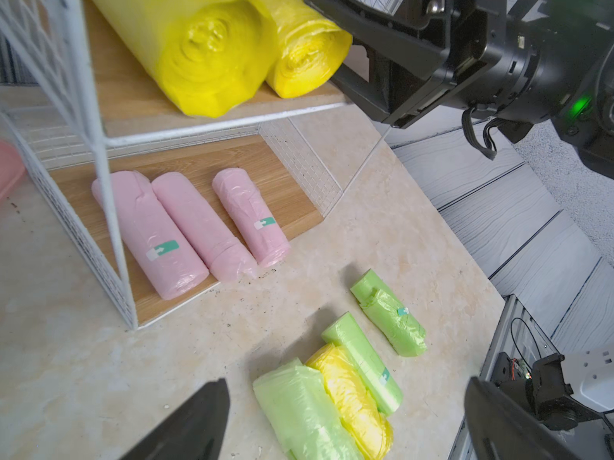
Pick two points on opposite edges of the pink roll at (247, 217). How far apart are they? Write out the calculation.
Actual span ≈ 4.5 cm
Edge pixels: (236, 224), (267, 206)
Apparent span = √((267 − 236)² + (224 − 206)²) = 36 px
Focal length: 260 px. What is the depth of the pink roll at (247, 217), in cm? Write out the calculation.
Depth = focal length × actual span / apparent span = 260 × 4.5 / 36 = 32.5 cm
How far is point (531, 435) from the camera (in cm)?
6.6
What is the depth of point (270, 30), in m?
0.106
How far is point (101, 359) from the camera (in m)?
0.241
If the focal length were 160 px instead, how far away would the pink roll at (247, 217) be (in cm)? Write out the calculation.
Depth = focal length × actual span / apparent span = 160 × 4.5 / 36 = 20.0 cm
